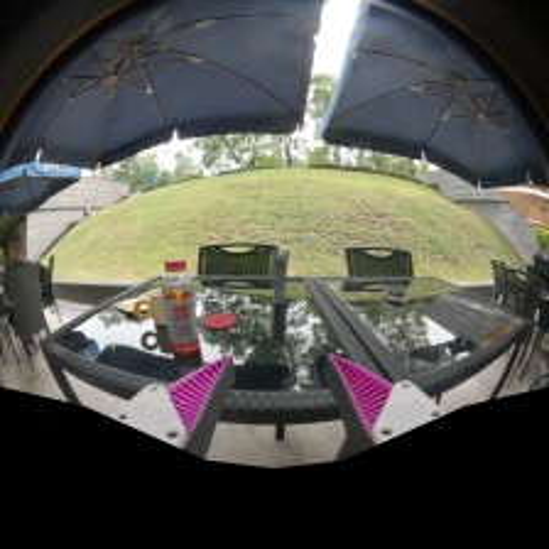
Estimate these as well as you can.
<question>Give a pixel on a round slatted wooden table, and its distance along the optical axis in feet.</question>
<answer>not in the image</answer>
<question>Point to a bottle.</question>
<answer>(180, 310)</answer>
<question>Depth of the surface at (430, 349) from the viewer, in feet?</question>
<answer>1.2</answer>
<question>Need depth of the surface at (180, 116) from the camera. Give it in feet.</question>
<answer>4.9</answer>
